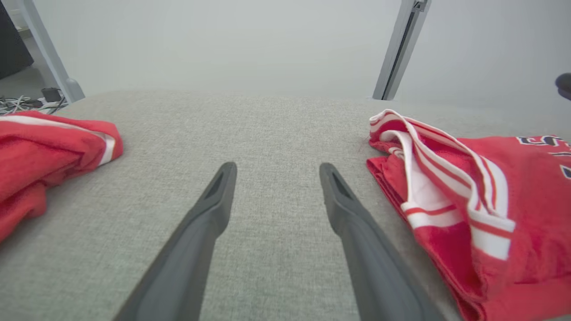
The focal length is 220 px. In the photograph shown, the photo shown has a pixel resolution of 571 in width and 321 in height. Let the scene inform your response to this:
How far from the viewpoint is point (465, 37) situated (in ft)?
1.729

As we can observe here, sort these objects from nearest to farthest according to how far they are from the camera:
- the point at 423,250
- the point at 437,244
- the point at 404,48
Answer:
the point at 437,244, the point at 423,250, the point at 404,48

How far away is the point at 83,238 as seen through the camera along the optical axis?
14.5cm

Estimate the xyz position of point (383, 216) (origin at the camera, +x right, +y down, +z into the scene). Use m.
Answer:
(0.075, 0.048, 0.163)

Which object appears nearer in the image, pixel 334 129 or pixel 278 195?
pixel 278 195

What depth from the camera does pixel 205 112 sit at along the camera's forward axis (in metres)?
0.292

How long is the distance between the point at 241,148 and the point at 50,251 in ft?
0.528

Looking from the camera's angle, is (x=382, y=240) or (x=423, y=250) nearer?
(x=382, y=240)

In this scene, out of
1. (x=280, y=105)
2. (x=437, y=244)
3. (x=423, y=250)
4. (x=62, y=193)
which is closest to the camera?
(x=437, y=244)

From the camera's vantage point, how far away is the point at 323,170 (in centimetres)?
10.0

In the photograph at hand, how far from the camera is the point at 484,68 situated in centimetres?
56.5

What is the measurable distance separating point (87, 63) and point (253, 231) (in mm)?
865

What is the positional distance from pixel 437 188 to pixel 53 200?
0.965ft

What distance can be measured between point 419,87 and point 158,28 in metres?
0.750

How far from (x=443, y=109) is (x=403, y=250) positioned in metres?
0.272

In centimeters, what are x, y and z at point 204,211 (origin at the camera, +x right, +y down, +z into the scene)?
(-2.7, 2.0, 7.4)

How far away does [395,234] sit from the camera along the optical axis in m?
0.152

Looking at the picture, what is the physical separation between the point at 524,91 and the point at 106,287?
0.951 meters

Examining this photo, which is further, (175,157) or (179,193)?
(175,157)

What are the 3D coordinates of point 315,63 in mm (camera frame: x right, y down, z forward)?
(86, -250, 602)

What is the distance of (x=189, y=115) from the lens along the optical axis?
28.4 cm

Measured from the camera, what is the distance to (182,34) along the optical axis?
0.584 metres

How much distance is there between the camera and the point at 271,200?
173 millimetres
